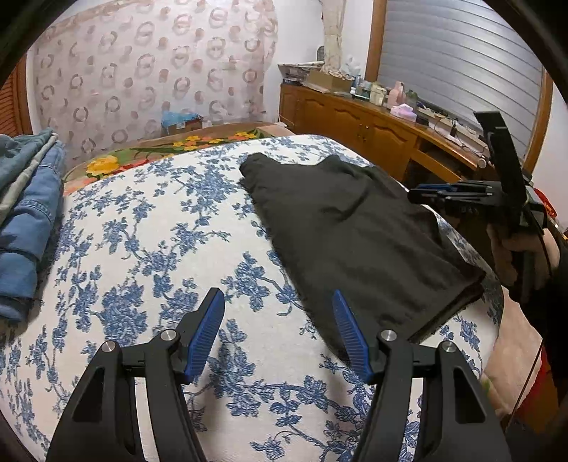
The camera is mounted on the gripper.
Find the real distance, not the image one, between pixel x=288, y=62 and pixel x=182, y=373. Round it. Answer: Roughly 94 in
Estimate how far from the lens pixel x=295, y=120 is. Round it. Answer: Roughly 73 in
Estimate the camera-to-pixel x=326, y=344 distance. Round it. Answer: Roughly 5 in
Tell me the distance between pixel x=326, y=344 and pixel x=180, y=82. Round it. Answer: Roughly 80 in
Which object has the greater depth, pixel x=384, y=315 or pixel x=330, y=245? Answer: Pixel x=330, y=245
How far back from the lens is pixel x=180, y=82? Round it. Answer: Roughly 54 in
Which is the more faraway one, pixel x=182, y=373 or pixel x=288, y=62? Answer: Pixel x=288, y=62
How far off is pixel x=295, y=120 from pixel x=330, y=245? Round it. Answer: Roughly 79 in
